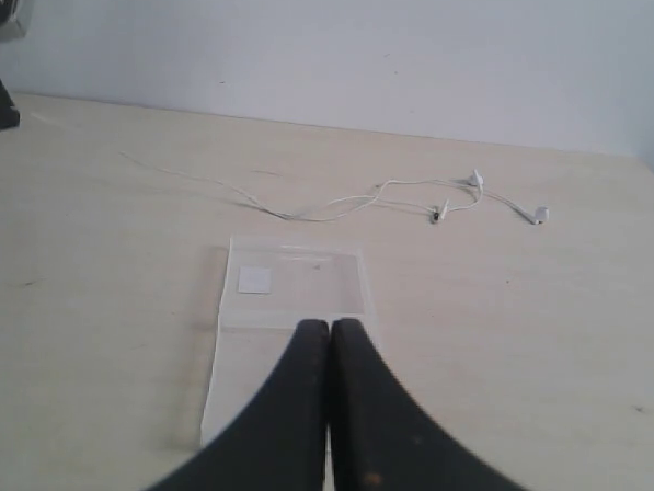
Measured only along the gripper's pointing direction, how far away from the fingertips is the small white label?
Answer:
284 mm
Could you tell me how far to the left or right the small white label is from the fingers?
Answer:
56 mm to the left
